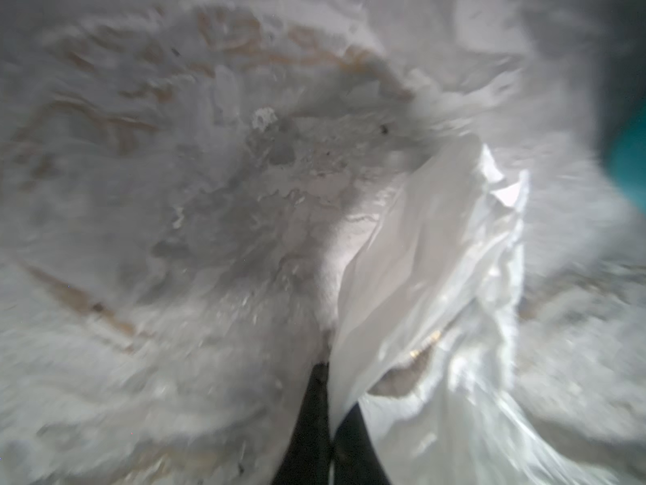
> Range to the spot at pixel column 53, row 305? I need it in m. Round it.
0.11
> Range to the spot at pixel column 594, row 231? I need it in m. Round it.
0.11
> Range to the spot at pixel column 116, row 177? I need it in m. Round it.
0.10
